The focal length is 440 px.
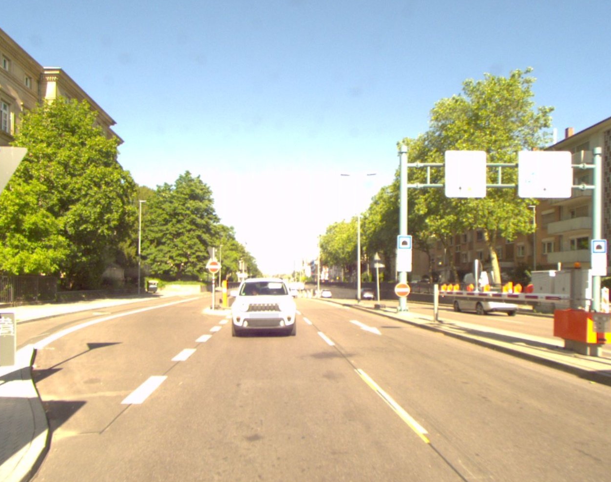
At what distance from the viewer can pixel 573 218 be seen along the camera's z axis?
40.5m

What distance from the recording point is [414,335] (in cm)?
1350

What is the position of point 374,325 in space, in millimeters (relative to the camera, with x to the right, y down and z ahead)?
(2477, 3195, 16548)

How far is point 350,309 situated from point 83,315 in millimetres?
14449

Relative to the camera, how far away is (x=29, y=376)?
7066 millimetres

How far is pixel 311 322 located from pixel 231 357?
9.01m

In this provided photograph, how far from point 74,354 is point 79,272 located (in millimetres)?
22602

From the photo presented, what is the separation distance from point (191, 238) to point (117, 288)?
1811cm

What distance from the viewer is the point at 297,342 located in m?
11.7

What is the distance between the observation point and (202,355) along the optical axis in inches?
378

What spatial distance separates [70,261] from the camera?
25506 millimetres

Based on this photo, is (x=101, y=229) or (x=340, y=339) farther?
(x=101, y=229)

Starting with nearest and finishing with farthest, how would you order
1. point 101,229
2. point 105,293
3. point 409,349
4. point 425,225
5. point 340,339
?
point 409,349, point 340,339, point 101,229, point 105,293, point 425,225

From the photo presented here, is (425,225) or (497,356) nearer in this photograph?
(497,356)

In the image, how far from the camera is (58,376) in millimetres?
7164

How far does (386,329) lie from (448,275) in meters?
54.3

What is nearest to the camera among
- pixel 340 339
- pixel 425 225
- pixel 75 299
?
pixel 340 339

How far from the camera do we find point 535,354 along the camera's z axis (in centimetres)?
927

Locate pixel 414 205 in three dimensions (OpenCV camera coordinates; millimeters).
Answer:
(11183, -3494, 48389)

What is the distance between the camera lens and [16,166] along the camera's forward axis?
563 centimetres

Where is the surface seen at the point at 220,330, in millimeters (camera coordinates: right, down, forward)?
(-3058, 3155, 15136)

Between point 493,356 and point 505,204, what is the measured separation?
39922 millimetres

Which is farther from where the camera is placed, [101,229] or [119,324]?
[101,229]
